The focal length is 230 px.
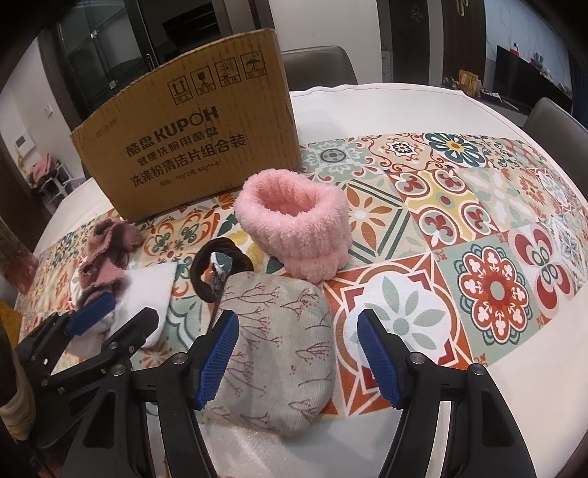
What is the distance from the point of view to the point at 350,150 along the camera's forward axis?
248mm

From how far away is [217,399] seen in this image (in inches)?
4.22

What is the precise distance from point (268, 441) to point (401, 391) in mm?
92

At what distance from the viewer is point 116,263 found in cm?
20.7

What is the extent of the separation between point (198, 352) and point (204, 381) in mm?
14

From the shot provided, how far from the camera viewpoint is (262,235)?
0.440 ft

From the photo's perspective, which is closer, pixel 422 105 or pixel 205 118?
pixel 205 118

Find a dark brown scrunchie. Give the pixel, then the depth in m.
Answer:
(217, 265), 0.181 m

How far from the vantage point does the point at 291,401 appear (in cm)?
9.5

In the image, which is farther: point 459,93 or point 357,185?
point 459,93

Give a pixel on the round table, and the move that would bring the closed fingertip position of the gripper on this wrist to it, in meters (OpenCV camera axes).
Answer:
(386, 107), offset (0.161, -0.303, 0.198)

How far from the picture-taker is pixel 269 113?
0.17 m

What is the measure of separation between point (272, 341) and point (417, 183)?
19.6cm

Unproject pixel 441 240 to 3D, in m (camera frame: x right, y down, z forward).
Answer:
(0.117, -0.010, 0.158)

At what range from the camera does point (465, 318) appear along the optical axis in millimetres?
120

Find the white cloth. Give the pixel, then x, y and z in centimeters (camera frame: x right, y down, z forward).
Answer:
[147, 294], at (-13.5, 3.7, 17.0)

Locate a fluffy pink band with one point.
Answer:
(294, 228)

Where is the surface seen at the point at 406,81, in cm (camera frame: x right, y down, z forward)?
(149.4, -235.9, 216.1)

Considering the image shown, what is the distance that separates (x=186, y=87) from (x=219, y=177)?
0.10 m

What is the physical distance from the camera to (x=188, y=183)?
0.21 meters

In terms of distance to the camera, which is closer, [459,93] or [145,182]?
[145,182]

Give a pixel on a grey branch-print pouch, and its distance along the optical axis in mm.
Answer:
[279, 353], 116 mm
